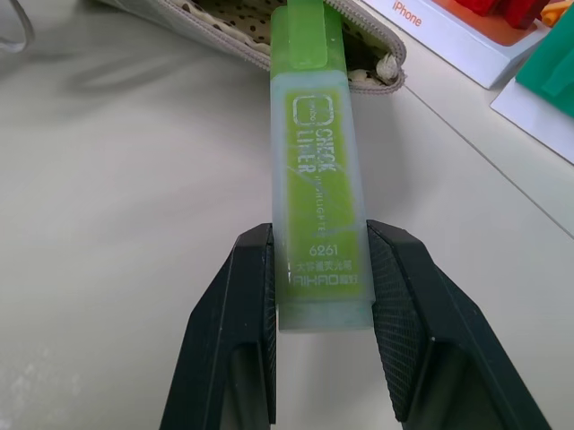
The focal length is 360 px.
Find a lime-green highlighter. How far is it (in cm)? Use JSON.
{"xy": [318, 169], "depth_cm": 9.5}
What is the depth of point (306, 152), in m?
0.097
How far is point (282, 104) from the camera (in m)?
0.105
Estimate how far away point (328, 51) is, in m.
0.113
